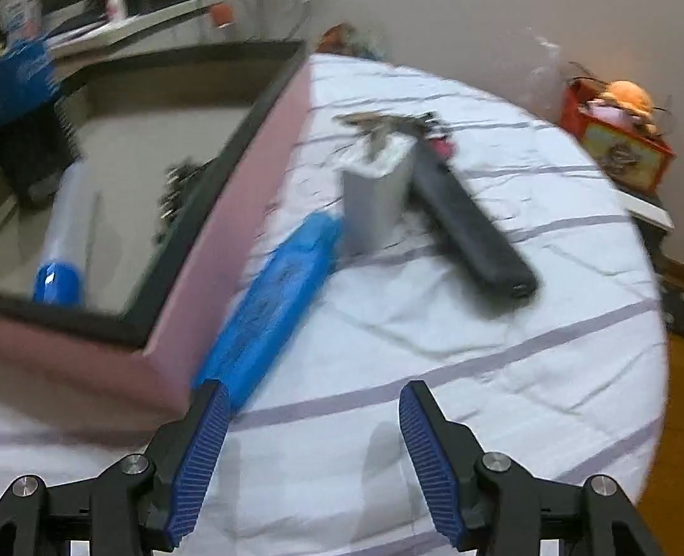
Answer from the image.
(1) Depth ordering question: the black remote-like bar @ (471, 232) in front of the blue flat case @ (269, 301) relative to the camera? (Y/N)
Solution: N
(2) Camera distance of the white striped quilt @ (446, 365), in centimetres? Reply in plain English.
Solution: The camera's distance to the white striped quilt @ (446, 365) comes out to 14.3 cm.
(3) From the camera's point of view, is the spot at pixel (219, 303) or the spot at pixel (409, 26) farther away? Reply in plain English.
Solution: Comparing how far the spot at pixel (409, 26) and the spot at pixel (219, 303) are from the camera, the farther is the spot at pixel (409, 26).
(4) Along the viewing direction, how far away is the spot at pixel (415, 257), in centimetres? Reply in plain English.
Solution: The z-distance from the camera to the spot at pixel (415, 257) is 18.5 cm.
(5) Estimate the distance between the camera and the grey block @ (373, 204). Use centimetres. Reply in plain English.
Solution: The grey block @ (373, 204) is at a depth of 17.0 cm.
